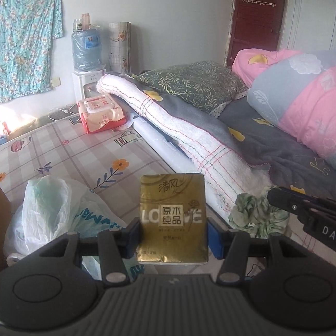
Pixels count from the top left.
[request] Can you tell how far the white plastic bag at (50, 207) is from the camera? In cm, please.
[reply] 20.4 centimetres
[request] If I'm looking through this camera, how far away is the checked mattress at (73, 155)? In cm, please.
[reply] 43.4 centimetres
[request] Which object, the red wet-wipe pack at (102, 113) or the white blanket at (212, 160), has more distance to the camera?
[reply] the red wet-wipe pack
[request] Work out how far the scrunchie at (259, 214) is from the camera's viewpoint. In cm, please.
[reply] 19.6 centimetres
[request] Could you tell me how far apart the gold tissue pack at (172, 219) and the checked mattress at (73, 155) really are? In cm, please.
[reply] 38.4 centimetres
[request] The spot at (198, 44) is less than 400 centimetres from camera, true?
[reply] yes
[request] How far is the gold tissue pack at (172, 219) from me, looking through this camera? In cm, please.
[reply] 13.9 centimetres
